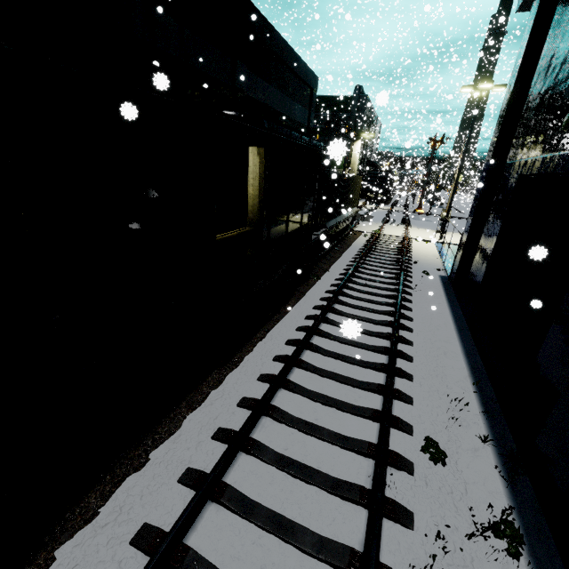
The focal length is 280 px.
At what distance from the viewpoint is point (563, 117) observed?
22.8 feet

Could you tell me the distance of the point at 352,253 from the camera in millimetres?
16281

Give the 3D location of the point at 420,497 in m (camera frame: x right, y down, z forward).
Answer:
(1.91, 2.98, 3.98)

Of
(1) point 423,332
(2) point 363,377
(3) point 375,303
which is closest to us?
(2) point 363,377

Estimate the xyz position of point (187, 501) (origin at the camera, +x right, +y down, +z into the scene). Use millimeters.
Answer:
(-1258, 2810, 3678)

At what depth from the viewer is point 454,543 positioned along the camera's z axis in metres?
3.54

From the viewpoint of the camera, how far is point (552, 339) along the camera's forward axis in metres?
5.48

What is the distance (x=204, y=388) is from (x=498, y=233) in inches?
411

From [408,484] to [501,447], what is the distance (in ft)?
7.19

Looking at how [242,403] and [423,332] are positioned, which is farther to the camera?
[423,332]

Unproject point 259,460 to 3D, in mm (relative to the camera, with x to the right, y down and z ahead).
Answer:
(-380, 2644, 4262)

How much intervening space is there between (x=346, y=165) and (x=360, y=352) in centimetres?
3940

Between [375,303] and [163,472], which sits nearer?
[163,472]

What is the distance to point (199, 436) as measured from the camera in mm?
4652

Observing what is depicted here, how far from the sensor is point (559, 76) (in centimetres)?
764

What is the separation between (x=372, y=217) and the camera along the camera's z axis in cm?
3294

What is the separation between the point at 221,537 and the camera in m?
3.36

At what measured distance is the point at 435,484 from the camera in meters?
4.16

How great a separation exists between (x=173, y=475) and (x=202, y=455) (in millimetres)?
439

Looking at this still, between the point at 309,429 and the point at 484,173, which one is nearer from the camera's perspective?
the point at 309,429

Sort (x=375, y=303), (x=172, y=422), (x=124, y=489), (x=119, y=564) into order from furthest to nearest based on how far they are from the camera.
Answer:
(x=375, y=303), (x=172, y=422), (x=124, y=489), (x=119, y=564)

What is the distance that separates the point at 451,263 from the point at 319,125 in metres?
37.5

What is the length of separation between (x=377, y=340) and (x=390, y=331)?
0.79 meters
